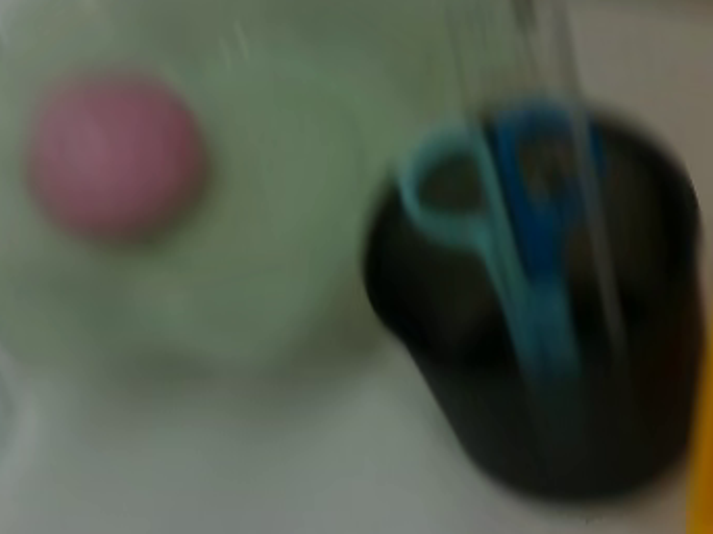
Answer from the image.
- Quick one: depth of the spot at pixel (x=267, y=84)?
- about 47.1 centimeters
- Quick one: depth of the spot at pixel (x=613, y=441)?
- about 33.4 centimeters
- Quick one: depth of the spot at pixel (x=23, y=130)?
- about 45.3 centimeters
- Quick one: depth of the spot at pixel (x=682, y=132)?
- about 42.4 centimeters
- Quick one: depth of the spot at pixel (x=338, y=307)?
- about 42.0 centimeters
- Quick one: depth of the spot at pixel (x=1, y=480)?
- about 42.8 centimeters
